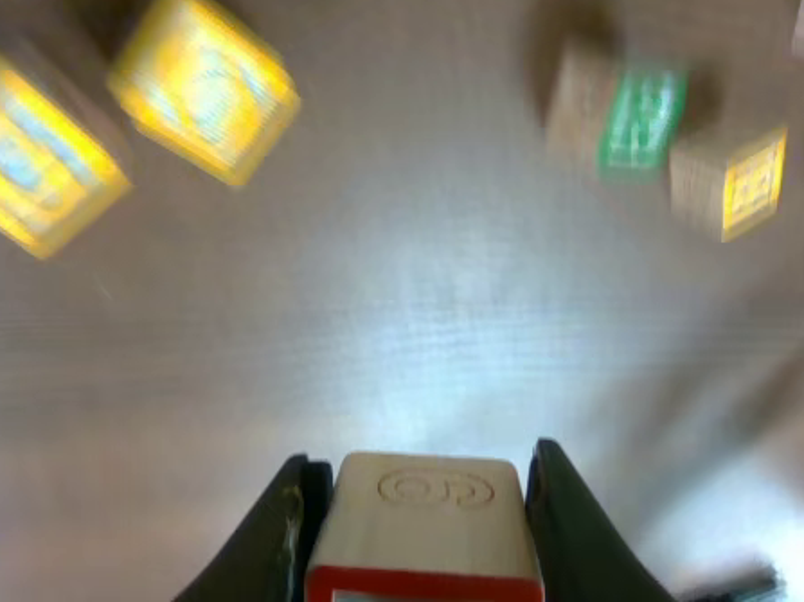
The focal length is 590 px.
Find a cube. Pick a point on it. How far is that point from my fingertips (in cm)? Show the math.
Where the fingertips would meet: pixel (403, 486), depth: about 9.5 cm
Cube: pixel (202, 83), depth: about 13.8 cm
Ahead = object depth - fingertip depth = 13.8 - 9.5 = 4.3 cm
Right of the fingertips: about -4.8 cm
Down from the fingertips: about -8.0 cm
Distance = sqrt(ahead^2 + right^2 + down^2) = sqrt(4.3^2 + (-4.8)^2 + (-8.0)^2) = 10.3 cm
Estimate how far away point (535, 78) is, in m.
0.21
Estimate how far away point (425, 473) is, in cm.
8.9
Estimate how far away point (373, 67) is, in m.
0.18
